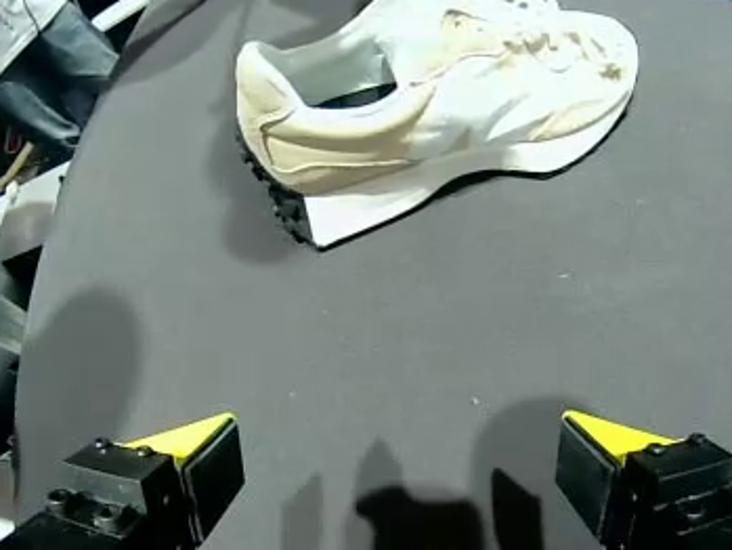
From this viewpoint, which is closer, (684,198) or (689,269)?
(689,269)

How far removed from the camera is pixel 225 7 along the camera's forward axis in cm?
49.1

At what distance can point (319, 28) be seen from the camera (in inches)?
16.16

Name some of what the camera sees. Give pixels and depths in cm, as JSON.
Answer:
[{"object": "shoe", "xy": [433, 95], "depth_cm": 21.3}]

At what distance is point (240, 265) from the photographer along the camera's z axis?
0.939 feet

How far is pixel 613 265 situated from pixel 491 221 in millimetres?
80

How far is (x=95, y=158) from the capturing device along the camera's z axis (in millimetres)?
390

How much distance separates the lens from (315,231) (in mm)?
271

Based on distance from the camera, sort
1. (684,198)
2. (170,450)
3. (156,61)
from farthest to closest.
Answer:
(156,61) → (684,198) → (170,450)

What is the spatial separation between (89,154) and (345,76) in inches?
12.36

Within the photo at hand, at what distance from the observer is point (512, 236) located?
257 millimetres

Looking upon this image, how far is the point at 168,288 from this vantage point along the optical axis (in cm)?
29.0

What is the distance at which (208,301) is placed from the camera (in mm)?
278

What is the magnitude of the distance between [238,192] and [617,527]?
310mm

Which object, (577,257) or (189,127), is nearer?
(577,257)

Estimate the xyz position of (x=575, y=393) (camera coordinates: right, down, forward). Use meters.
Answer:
(0.107, 0.062, 0.206)

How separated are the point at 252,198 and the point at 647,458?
29.4cm

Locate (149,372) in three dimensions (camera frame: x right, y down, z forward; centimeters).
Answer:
(-14.2, 6.4, 26.2)
